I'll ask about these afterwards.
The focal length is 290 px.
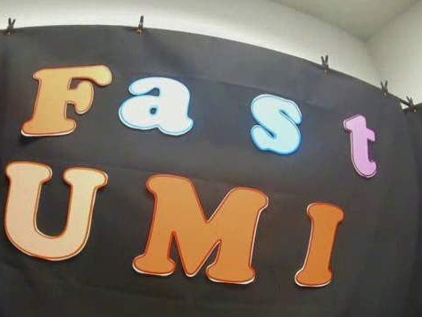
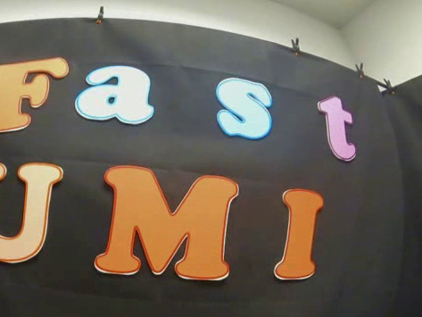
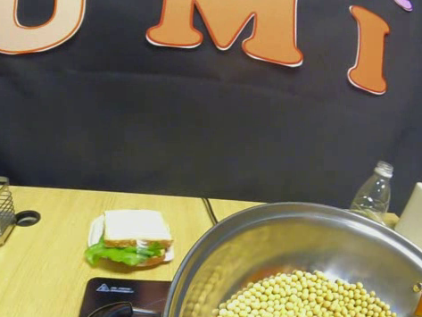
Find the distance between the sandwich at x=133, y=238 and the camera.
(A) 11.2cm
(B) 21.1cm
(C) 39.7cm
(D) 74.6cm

C

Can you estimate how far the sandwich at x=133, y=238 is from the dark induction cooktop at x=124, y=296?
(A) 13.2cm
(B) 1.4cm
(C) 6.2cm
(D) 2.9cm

A

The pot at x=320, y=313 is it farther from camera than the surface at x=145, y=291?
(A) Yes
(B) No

B

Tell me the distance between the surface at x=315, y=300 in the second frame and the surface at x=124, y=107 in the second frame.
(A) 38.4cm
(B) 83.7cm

B

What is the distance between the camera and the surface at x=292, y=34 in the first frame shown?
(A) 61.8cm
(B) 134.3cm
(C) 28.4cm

B

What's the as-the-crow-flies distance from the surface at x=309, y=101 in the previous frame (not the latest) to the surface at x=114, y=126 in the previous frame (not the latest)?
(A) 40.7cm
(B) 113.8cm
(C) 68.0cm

C

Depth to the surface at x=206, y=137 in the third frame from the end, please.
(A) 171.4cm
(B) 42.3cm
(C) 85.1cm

C

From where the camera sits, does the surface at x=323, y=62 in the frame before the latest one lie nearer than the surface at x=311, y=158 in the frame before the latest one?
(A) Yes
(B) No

B

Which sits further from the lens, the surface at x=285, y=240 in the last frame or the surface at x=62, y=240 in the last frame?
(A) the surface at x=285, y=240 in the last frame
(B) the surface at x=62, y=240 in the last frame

B

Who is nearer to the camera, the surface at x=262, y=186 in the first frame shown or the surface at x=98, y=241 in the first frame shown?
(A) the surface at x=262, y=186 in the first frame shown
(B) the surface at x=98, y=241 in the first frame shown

B

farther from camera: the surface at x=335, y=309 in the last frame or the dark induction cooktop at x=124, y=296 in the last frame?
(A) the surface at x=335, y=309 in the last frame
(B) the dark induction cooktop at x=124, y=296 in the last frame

B

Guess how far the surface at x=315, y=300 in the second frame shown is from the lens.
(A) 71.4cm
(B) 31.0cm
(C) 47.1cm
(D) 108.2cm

A

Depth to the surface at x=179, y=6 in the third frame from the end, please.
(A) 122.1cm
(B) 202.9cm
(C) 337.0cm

A

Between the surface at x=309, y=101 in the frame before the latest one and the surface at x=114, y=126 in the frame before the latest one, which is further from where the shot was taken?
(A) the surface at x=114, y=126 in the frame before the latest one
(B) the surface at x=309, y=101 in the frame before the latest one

B

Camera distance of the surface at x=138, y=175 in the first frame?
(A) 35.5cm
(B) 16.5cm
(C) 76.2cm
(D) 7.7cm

C

